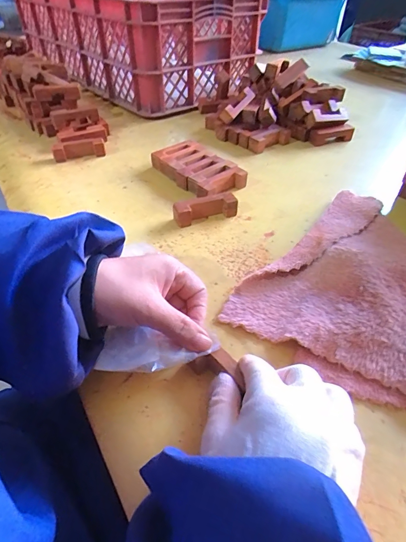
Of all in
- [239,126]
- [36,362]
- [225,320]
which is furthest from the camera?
[239,126]

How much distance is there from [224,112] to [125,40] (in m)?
0.225

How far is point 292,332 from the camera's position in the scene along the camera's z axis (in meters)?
0.273

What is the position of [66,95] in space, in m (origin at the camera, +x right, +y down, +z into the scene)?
(-0.243, -0.311, 0.601)

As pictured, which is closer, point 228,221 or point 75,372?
point 75,372

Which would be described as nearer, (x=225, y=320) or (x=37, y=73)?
(x=225, y=320)

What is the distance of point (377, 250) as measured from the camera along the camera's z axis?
0.334m

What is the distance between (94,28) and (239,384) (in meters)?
0.729

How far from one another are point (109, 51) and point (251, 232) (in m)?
0.513

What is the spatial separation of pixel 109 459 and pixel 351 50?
1265mm

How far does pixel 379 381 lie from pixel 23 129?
68.7 cm

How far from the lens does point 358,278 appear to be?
0.303 meters

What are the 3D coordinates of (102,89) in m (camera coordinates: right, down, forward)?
(-0.220, -0.397, 0.744)

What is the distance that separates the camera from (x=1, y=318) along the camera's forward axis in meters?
0.217

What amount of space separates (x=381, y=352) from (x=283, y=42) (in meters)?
1.343

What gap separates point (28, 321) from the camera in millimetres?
216

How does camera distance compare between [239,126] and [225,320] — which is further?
[239,126]

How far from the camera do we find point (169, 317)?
241 millimetres

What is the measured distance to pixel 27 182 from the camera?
0.484 meters

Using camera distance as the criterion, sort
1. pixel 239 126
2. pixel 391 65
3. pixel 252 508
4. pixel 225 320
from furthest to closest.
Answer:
pixel 391 65, pixel 239 126, pixel 225 320, pixel 252 508

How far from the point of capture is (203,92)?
0.720m

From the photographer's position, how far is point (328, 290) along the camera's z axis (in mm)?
313

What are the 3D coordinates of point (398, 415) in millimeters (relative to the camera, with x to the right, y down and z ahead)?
(138, 101, 238)
